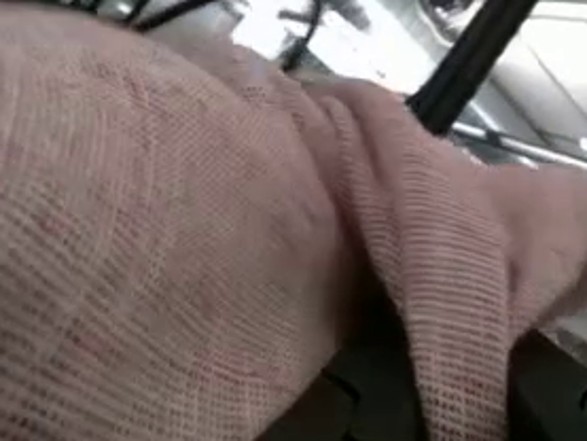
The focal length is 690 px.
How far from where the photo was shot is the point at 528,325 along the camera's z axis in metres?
0.089

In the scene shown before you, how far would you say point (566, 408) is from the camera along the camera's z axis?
6.6 centimetres

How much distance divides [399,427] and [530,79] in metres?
5.064

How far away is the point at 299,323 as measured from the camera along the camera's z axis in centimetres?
10.4

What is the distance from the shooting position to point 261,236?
0.107 m

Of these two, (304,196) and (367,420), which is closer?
(367,420)

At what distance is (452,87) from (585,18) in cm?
370.7

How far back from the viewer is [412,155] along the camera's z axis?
0.104 m

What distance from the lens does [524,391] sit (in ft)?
0.231

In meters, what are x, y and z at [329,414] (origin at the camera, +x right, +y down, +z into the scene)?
(0.004, 0.019, 0.068)

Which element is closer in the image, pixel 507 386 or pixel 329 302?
pixel 507 386

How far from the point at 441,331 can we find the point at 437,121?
55.4 cm

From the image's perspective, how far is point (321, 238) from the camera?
10.7 cm

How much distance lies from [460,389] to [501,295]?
1.6 centimetres

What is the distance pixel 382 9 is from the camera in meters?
4.628

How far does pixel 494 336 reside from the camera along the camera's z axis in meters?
0.083

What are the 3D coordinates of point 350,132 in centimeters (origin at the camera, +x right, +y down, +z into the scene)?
(1.0, -1.5, 11.3)

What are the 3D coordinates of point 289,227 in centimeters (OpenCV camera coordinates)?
(0.0, 0.1, 10.8)

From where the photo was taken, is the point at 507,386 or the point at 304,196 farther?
the point at 304,196

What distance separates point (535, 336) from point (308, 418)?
0.034 meters
